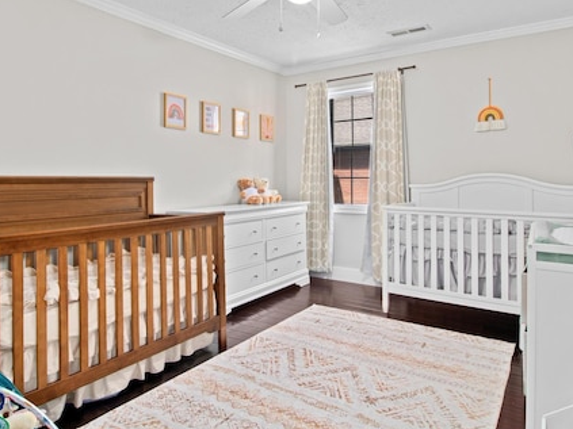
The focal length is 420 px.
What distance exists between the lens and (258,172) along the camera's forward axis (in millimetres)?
4525

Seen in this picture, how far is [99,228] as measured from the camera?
202 centimetres

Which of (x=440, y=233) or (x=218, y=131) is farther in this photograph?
(x=218, y=131)

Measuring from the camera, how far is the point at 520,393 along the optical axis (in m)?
2.19

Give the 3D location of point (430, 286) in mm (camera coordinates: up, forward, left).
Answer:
(-553, 3336, -1110)

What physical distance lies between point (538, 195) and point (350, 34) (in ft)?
6.75

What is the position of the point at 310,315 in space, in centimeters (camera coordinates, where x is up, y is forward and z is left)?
(-79, 334, -19)

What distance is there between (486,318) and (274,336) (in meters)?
1.70

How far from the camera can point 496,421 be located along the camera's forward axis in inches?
76.4

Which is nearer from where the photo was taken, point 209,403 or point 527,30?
point 209,403

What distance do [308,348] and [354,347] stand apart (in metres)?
0.30

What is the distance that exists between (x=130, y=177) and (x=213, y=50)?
1527 mm

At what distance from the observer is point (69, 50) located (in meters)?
2.71

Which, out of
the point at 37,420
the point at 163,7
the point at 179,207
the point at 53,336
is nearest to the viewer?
the point at 37,420

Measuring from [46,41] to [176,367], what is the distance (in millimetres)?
2177

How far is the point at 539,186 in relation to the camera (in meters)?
3.49

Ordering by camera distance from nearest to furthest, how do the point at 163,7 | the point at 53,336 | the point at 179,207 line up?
1. the point at 53,336
2. the point at 163,7
3. the point at 179,207

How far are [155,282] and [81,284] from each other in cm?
46

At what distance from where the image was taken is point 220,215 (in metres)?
2.77

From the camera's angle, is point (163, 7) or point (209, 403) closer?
point (209, 403)

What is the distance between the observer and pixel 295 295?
3.99 metres

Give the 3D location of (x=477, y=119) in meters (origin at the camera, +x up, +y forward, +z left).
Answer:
(0.84, 3.75, -1.68)

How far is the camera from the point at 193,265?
2.61 metres
